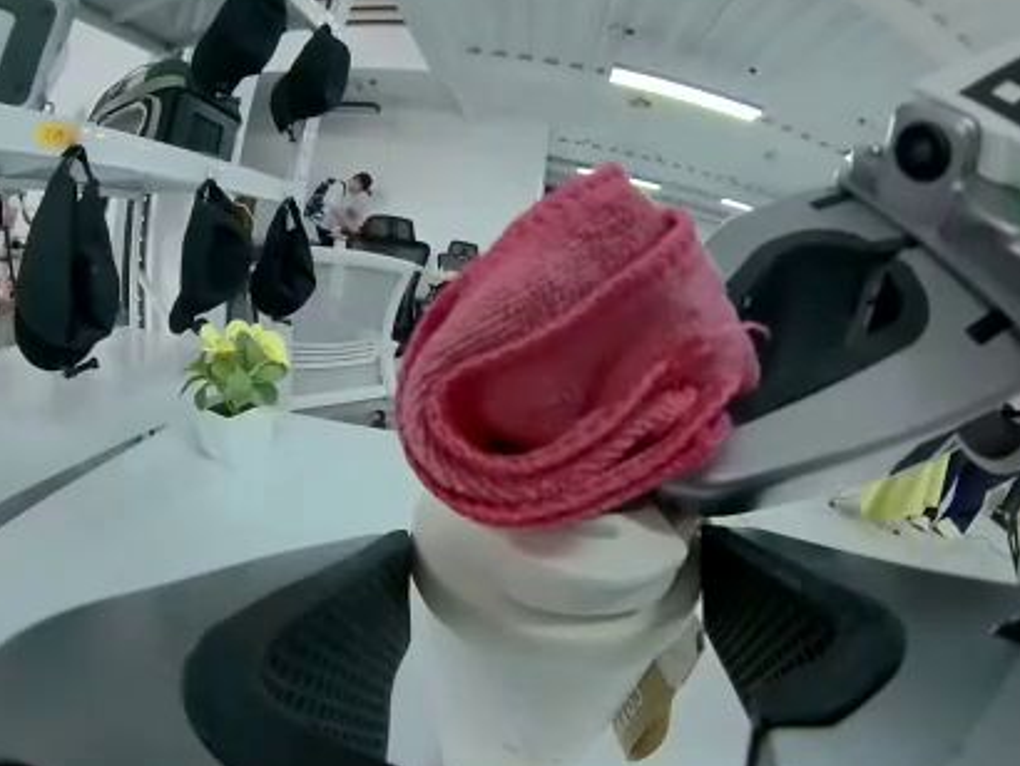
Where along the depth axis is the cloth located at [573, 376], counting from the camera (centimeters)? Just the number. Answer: 8.2
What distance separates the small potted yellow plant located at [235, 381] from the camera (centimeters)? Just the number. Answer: 31.1
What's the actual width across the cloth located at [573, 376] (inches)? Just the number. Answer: 3.3
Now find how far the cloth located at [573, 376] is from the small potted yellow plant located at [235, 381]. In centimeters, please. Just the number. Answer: 39.8
